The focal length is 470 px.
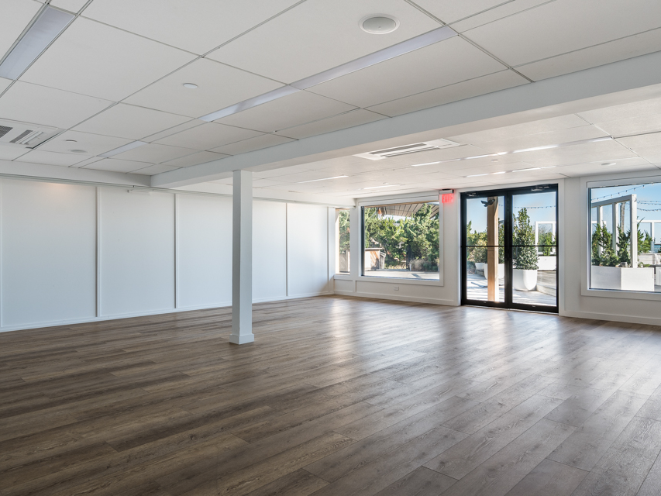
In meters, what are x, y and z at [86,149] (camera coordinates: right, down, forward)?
(-3.26, -1.32, 6.47)

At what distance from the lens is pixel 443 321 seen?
8.20 metres

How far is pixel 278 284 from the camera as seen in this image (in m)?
11.7

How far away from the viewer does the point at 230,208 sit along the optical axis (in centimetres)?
1063

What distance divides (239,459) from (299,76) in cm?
274

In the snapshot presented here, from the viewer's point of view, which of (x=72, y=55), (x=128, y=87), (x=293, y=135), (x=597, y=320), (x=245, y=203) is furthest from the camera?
(x=597, y=320)

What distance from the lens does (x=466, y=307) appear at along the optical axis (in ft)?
32.8

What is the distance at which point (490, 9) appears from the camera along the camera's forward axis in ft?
8.29

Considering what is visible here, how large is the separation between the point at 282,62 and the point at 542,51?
178cm

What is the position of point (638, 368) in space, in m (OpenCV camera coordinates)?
(3.35, 1.31, 4.86)

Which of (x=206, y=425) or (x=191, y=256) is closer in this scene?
(x=206, y=425)

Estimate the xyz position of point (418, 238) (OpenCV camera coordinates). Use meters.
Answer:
(2.18, -0.24, 11.29)

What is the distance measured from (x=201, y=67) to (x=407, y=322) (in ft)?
19.1

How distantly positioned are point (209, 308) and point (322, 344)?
4701mm

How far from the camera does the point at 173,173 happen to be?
8.22 metres

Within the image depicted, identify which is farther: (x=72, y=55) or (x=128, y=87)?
(x=128, y=87)

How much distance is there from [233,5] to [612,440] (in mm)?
3622

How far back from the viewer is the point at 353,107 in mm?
4334

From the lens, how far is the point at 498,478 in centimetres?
261

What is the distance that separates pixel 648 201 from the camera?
7780 millimetres

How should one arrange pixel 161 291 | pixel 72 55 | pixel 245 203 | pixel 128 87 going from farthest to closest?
pixel 161 291 > pixel 245 203 > pixel 128 87 > pixel 72 55

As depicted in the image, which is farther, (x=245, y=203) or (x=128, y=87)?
(x=245, y=203)

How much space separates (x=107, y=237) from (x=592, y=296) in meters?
9.05
